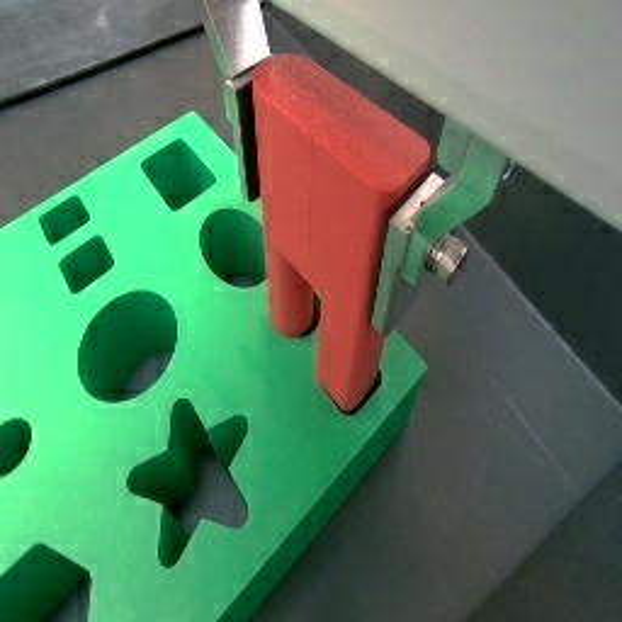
Q1. How much farther than the spot at pixel column 321, row 355 is the spot at pixel column 496, row 224 from the camera?
A1. Roughly 10.1 cm

Q2. Report the depth value at the spot at pixel column 358, row 266.
A2. Roughly 12.3 cm

Q3. What's the range from the camera to the spot at pixel column 292, row 363?
A3. Roughly 19.2 cm

Q4. Depth check: which is nearer the camera, the spot at pixel column 239, row 266 or the spot at pixel column 499, row 392?
A4. The spot at pixel column 499, row 392

